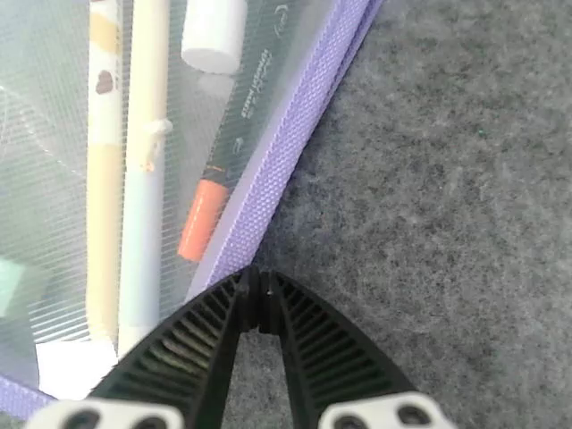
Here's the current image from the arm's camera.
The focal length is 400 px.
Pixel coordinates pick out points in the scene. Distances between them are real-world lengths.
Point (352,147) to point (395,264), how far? ~43 mm
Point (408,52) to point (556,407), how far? ~129 mm
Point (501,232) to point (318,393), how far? ~93 mm
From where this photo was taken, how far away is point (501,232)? ~137 mm
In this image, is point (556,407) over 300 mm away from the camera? no
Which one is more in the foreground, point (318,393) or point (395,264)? point (318,393)
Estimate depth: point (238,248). ~130 mm
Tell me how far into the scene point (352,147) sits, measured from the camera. ~145 mm
